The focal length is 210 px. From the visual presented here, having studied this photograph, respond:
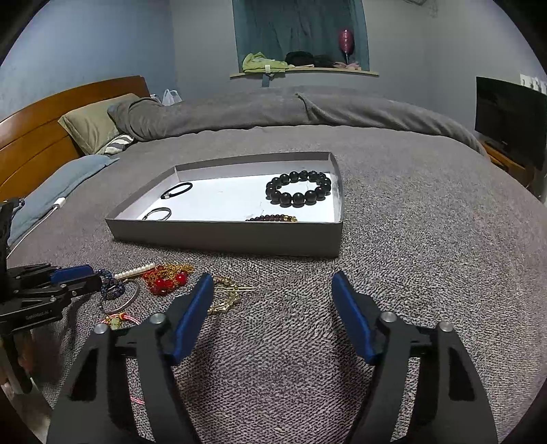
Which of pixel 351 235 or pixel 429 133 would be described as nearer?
pixel 351 235

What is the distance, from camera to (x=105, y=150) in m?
0.82

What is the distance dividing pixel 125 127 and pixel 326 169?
1173mm

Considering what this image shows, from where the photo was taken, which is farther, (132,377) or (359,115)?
(359,115)

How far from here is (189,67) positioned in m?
1.80

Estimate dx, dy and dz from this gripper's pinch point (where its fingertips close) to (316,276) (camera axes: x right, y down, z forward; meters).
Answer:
(0.034, 0.003, 0.025)

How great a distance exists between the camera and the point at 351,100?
0.65 m

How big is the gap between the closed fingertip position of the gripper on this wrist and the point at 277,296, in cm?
2.1

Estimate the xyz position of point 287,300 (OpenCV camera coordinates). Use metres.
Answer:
(0.011, 0.053, 0.140)

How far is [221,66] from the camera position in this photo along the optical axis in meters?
1.80

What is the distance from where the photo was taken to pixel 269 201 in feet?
0.87

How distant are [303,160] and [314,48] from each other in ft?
9.09

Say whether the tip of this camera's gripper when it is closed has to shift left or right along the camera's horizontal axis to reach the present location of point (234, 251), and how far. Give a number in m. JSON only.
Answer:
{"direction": "left", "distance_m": 0.034}

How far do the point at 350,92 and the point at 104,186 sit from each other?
133.5cm

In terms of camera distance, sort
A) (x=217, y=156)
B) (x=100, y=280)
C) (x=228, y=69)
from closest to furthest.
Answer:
(x=100, y=280)
(x=217, y=156)
(x=228, y=69)

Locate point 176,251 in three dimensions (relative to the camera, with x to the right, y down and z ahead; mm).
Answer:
(-97, 28, 202)

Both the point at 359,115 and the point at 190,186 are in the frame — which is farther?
the point at 359,115

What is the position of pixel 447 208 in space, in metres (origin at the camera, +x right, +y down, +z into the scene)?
(0.233, -0.021, 0.205)

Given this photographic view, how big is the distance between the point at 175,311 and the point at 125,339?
0.03 metres

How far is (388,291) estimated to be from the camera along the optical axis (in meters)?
0.13

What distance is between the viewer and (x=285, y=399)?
0.288ft

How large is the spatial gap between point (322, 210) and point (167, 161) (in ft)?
1.58

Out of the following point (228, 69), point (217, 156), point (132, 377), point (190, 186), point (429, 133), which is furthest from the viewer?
point (228, 69)

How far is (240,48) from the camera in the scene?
66.77 inches

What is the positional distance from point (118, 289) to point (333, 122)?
0.75 m

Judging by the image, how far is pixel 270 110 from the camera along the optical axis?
0.72m

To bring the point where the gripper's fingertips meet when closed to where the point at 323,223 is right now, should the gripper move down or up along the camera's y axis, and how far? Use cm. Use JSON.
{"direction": "up", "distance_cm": 3.7}
